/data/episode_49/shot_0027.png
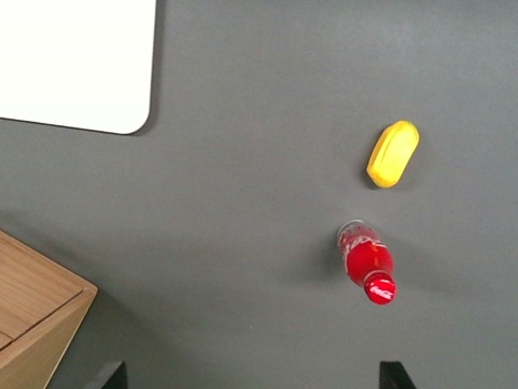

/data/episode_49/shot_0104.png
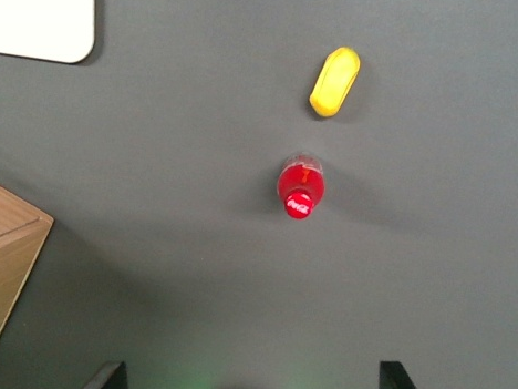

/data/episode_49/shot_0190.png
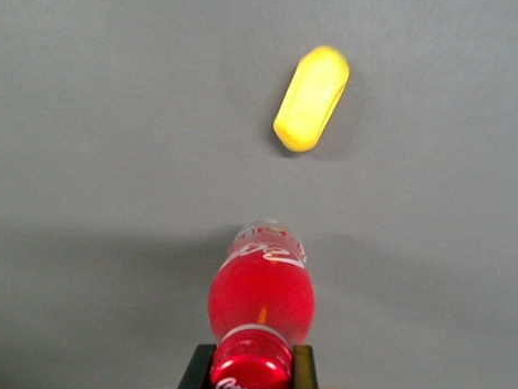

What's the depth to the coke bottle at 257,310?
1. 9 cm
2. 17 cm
2.
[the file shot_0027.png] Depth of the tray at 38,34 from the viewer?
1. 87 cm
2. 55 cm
2.
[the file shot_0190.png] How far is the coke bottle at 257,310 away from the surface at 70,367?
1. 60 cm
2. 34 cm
2.
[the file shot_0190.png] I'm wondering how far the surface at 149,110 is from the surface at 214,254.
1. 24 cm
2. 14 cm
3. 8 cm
2.
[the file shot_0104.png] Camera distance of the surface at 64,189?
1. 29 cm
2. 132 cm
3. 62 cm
3.
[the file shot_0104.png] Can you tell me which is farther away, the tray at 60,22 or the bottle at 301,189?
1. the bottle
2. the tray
2.
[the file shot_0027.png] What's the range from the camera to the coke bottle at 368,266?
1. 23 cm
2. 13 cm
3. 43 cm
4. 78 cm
3.
